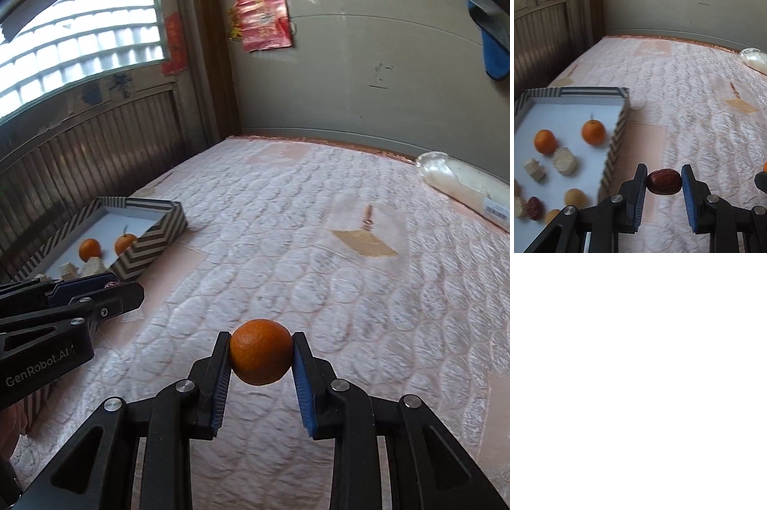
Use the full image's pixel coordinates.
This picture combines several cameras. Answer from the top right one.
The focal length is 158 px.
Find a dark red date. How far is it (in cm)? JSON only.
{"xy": [663, 181], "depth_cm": 11.0}
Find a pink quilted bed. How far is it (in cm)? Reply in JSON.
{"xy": [716, 123], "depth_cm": 24.1}
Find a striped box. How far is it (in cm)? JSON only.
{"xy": [617, 128], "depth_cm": 17.6}
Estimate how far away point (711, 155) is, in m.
0.200
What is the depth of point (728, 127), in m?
0.238
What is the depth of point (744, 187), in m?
0.172
